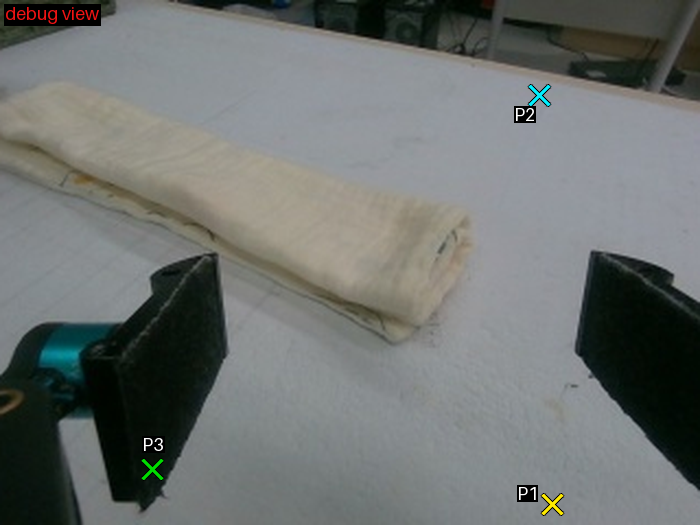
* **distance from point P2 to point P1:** 31.8 cm.
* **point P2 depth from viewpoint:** 37.4 cm.
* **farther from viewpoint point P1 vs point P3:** Point P1.
